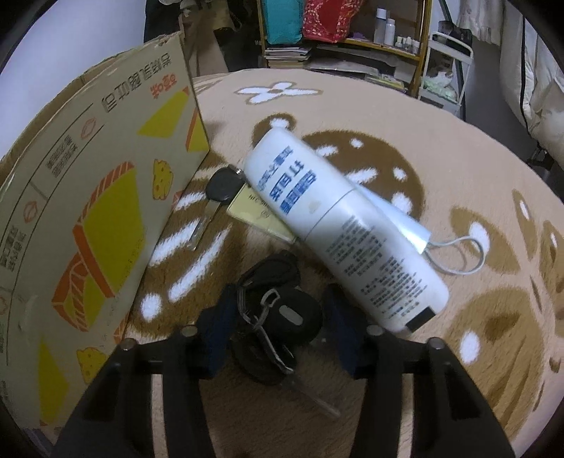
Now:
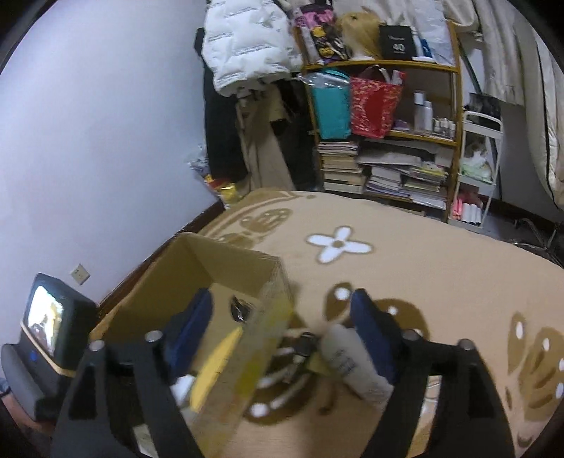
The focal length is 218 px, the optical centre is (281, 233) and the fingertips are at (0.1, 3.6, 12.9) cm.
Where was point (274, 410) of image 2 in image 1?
[173, 305]
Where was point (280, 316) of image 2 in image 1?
[180, 132]
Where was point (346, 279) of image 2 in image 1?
[283, 112]
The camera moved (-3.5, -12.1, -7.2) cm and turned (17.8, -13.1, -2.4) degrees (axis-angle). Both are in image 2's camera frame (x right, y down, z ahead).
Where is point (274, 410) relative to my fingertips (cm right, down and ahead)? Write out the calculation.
In image 1: (173, 305)
Lens distortion: too large to triangulate
Depth by eye ≈ 18.1 cm
Right of the camera ≈ -0.8 cm
Down from the camera ≈ 19.4 cm
Offset = (right, down, depth) - fingertips = (-0.8, 19.4, 18.1) - (0.1, 3.6, 12.9) = (-0.9, 15.8, 5.2) cm
Is that point where the fingertips would close? no
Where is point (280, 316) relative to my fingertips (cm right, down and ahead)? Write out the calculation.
In image 1: (180, 132)
Lens distortion: too large to triangulate
Depth by eye ≈ 22.8 cm
Right of the camera ≈ -0.2 cm
Down from the camera ≈ 9.2 cm
Offset = (right, down, depth) - fingertips = (-0.2, 9.2, 22.8) - (0.1, 3.6, 12.9) = (-0.3, 5.6, 9.9) cm
Is that point where the fingertips would close? no
